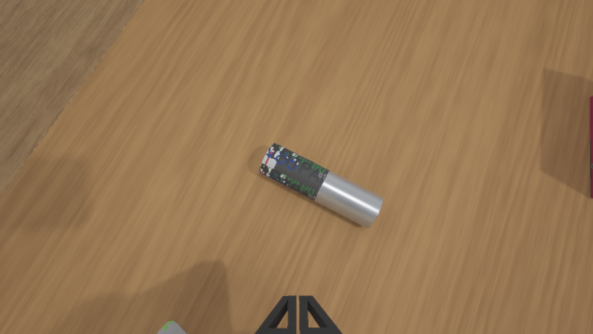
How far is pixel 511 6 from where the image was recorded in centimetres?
24.3

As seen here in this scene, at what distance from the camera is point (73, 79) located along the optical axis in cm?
116.3

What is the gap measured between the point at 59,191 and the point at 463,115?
0.236m

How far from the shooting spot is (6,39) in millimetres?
1196

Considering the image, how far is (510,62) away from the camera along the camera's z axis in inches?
9.03

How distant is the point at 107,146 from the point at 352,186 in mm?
139

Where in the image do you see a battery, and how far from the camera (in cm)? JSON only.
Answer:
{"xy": [321, 185], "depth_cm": 18.1}

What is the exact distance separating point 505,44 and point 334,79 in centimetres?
11.8

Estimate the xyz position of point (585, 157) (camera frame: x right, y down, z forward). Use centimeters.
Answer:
(17.3, -0.6, 21.2)

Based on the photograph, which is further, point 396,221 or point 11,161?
point 11,161

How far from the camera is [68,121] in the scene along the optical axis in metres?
0.204

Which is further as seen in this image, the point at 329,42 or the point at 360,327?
the point at 329,42

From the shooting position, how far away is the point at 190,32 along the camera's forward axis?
0.225 m

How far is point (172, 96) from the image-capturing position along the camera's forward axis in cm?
21.1

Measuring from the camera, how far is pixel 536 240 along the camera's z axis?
19.5 centimetres

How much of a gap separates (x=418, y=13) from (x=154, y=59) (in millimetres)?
175

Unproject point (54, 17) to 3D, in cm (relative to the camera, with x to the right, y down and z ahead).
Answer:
(-84.2, -52.0, 123.1)
